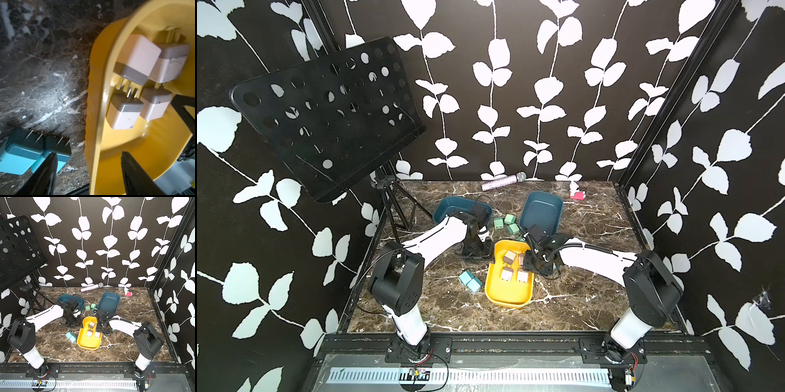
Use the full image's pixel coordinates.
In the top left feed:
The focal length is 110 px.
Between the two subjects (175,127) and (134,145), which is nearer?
(175,127)

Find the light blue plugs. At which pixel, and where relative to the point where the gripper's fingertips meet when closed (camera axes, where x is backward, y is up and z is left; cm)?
[16,155], offset (-2.2, -1.3, 8.4)

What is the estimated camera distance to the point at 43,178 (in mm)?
66

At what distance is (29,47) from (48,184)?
0.112m

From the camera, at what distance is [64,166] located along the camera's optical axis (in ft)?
0.660

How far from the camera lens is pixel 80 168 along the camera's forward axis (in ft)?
0.731

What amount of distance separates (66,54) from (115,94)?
3.28 inches

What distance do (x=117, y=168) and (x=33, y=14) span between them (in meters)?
0.248

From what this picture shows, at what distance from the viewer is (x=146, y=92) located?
0.178 meters

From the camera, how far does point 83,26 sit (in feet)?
0.371

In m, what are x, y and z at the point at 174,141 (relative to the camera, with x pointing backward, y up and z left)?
(-0.208, -0.073, -0.135)

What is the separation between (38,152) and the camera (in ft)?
0.428

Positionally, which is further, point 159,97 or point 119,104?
point 159,97

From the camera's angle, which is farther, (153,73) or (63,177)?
(63,177)

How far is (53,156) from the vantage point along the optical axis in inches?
3.39

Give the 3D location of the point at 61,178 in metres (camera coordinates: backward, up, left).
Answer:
(-0.213, -0.149, 0.072)

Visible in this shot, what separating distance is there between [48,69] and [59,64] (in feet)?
0.045

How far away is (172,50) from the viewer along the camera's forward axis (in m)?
0.139
